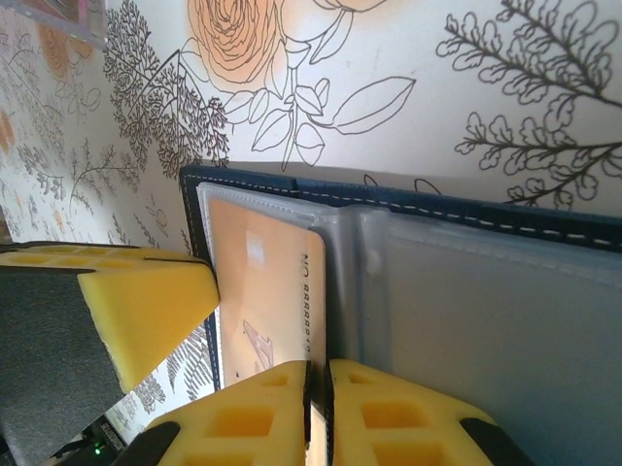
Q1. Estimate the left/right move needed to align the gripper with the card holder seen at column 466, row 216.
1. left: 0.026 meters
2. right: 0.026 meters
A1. 2.

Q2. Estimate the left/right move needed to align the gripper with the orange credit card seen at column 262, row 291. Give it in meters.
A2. Left: 0.015 meters.

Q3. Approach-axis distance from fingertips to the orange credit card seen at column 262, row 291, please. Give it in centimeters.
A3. 1.6 centimeters.

